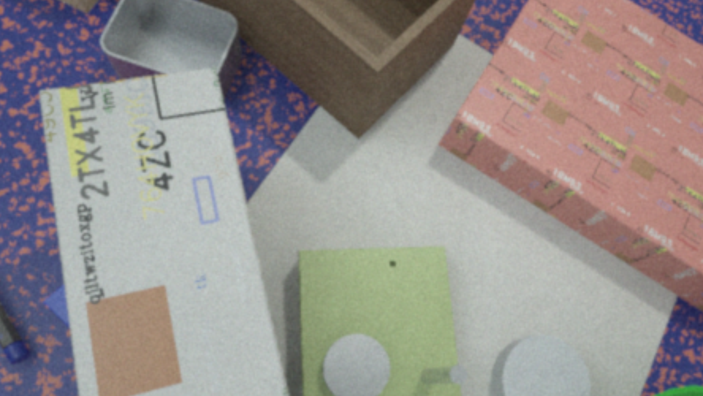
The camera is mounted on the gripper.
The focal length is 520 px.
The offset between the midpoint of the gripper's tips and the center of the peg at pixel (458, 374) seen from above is 5.7 centimeters.
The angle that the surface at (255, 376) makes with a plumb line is 90 deg.
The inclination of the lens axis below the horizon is 69 deg.
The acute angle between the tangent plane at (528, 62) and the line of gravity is 90 deg.
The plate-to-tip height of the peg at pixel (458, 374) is 5.7 centimeters.
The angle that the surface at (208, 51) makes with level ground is 0 deg.
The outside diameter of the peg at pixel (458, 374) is 0.8 centimeters.
